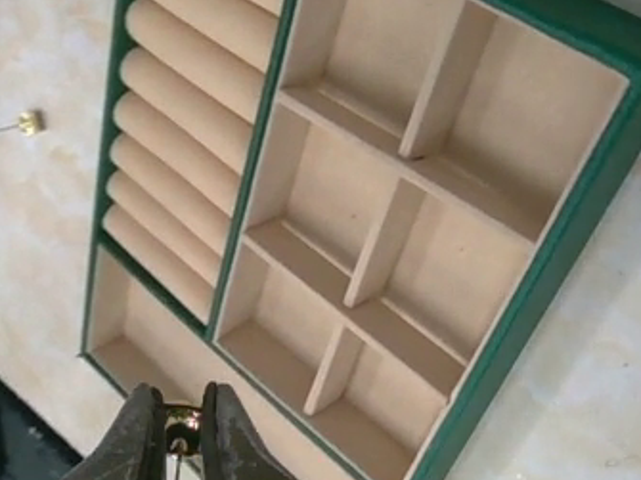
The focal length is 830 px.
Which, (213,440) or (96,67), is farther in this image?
(96,67)

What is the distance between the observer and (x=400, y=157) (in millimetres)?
212

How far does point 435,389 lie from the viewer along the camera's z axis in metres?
0.224

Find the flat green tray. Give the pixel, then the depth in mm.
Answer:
(567, 211), 184 mm

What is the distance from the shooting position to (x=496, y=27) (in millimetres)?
205

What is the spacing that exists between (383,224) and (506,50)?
52 millimetres

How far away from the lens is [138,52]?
0.874ft

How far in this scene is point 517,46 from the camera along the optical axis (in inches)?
7.99

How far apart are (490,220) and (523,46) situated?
1.62 inches

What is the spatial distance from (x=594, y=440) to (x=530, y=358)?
2.6 centimetres

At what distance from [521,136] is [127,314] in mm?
201

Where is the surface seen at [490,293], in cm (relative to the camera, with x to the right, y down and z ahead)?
(4.5, 1.5, 23.0)

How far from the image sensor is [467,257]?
0.758 ft

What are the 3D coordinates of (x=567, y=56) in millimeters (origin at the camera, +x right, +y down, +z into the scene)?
(54, -41, 196)

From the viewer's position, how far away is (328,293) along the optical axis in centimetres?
24.4

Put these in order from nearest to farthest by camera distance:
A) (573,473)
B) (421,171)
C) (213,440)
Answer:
1. (213,440)
2. (421,171)
3. (573,473)

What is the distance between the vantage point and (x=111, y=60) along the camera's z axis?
0.876 feet

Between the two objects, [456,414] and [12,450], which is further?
[12,450]

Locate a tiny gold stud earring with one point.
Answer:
(180,431)
